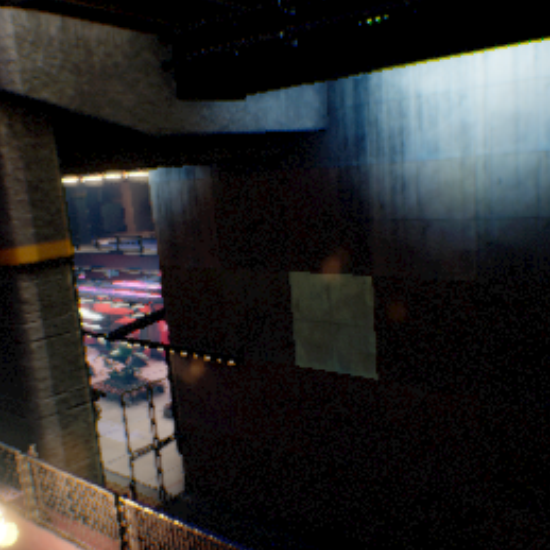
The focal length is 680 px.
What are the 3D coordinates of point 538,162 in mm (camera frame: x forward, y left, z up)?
(15538, -5833, 2433)

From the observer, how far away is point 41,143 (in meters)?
13.1

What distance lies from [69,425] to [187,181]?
11287 mm

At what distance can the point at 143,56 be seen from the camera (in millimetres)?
14259

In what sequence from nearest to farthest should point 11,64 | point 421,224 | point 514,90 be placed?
1. point 11,64
2. point 514,90
3. point 421,224

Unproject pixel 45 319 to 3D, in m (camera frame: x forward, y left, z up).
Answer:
(13.42, 4.60, -0.93)

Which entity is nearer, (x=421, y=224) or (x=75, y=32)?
(x=75, y=32)

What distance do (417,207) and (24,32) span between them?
10046 mm

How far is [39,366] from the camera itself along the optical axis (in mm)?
13335

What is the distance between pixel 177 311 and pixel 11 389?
11.2 meters

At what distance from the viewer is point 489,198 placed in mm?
16392

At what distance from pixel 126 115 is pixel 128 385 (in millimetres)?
26029

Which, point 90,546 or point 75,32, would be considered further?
point 75,32

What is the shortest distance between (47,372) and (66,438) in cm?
151

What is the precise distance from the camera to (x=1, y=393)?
14.1 m

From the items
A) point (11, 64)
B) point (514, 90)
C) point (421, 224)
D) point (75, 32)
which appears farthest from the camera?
point (421, 224)

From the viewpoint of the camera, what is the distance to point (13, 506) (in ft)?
35.3

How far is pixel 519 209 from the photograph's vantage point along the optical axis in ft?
52.4

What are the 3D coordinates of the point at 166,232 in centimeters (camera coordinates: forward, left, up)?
(2437, 390, 143)

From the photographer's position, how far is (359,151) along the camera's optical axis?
730 inches

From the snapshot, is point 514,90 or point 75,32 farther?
point 514,90

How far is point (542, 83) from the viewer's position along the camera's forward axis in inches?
600

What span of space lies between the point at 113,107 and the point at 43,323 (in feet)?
14.9
